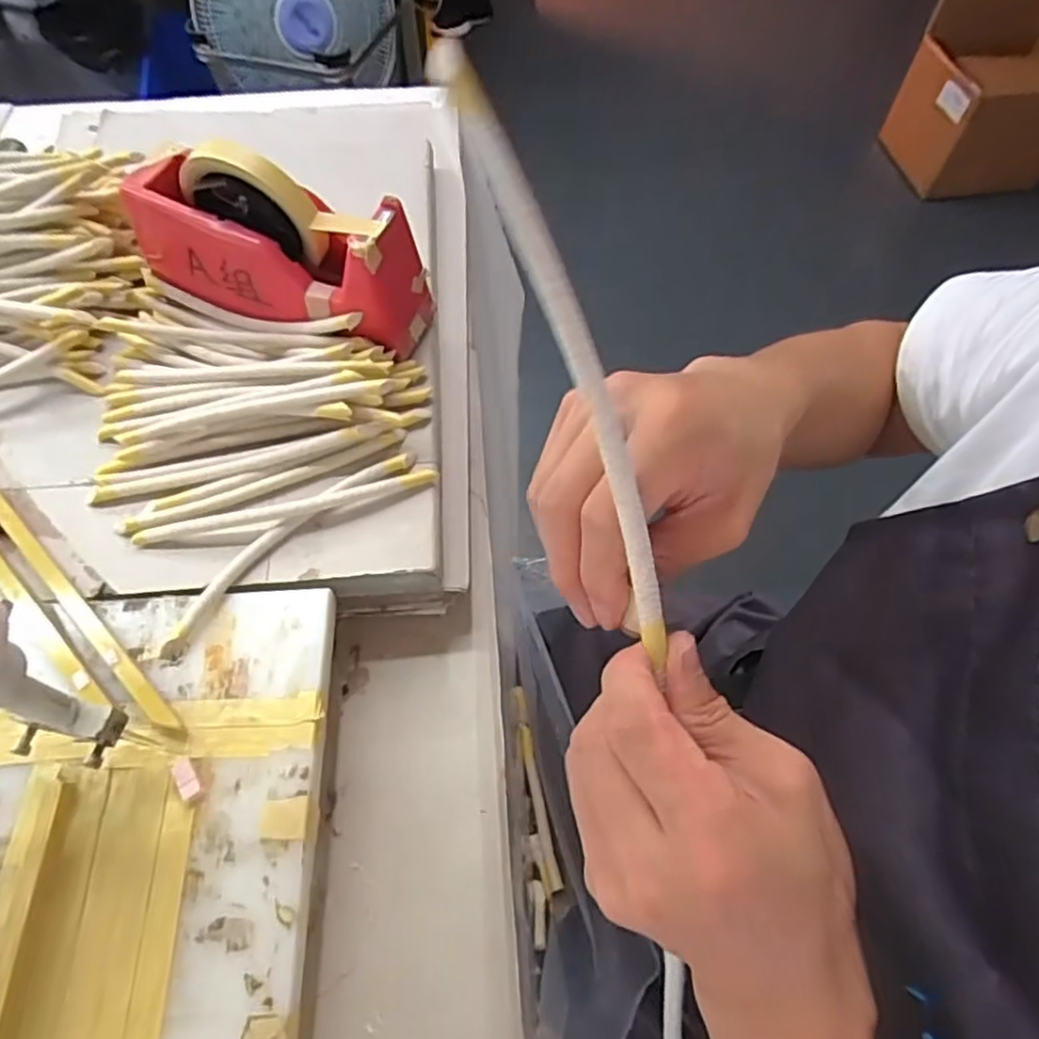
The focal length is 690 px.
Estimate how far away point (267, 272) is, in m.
0.450
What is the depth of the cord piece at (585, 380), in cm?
22.1
